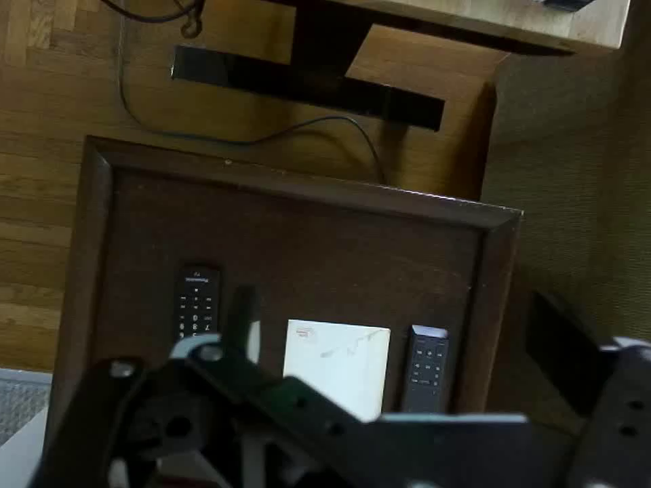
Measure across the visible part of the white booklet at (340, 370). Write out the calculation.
Real size ~ 12.3 cm
Edge pixels: (284, 365), (384, 375)
Size in pixels = sqrt((384 - 284)**2 + (375 - 365)**2) = 100 px
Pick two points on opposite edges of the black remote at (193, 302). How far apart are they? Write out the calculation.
Real size ~ 5.0 cm
Edge pixels: (174, 302), (218, 303)
Size in pixels = sqrt((218 - 174)**2 + (303 - 302)**2) = 44 px
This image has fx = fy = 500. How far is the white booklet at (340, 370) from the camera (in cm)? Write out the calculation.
Depth = focal length * real size / size in pixels = 500 * 12.3 / 100 = 61.5 cm
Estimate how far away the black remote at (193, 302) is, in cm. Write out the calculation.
Depth = focal length * real size / size in pixels = 500 * 5.0 / 44 = 56.8 cm
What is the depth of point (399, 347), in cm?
60.3
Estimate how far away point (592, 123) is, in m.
0.76
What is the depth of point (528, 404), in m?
0.76
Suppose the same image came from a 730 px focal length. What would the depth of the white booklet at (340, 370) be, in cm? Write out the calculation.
Depth = focal length * real size / size in pixels = 730 * 12.3 / 100 = 89.8 cm
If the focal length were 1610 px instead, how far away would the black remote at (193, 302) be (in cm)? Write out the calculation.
Depth = focal length * real size / size in pixels = 1610 * 5.0 / 44 = 183.0 cm
